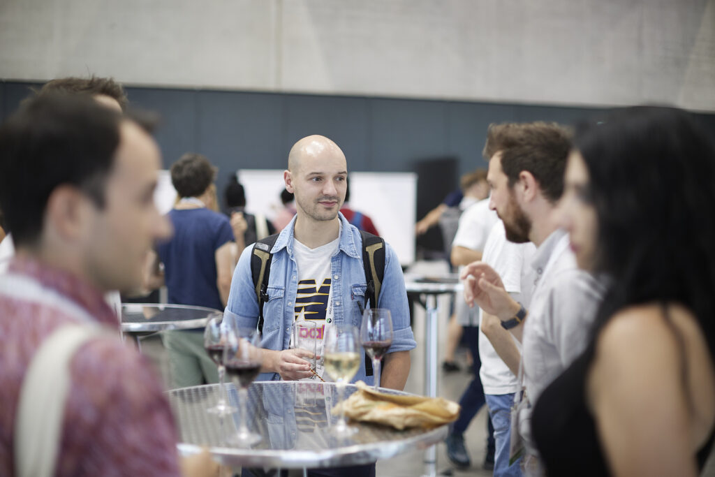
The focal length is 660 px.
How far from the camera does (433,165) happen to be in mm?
10039

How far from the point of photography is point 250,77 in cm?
934

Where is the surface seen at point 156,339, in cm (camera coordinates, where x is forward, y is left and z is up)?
(829, 252, -126)

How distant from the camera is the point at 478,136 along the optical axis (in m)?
10.1

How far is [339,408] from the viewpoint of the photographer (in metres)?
1.67

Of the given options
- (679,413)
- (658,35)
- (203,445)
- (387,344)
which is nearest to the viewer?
(679,413)

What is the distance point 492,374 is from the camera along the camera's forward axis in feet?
10.2

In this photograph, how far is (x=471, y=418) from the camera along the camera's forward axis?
167 inches

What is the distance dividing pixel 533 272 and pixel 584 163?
4.63ft

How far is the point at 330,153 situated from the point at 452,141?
7750mm

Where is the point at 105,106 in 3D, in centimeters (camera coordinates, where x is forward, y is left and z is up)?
(96, 36, 19)

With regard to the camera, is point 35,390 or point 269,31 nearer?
point 35,390

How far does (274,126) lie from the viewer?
930 cm

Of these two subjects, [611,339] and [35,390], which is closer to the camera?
[35,390]

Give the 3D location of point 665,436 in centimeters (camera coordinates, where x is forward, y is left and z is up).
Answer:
(104, -48, -31)

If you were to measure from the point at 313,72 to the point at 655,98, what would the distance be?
546 cm

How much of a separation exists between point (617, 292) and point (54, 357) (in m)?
0.88

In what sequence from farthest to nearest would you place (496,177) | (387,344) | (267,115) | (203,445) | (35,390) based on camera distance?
(267,115), (496,177), (387,344), (203,445), (35,390)

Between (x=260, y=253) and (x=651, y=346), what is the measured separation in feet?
5.49

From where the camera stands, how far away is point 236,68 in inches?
366

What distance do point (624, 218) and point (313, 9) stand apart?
9.00 m

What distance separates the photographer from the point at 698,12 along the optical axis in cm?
1109

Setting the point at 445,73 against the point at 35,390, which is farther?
the point at 445,73
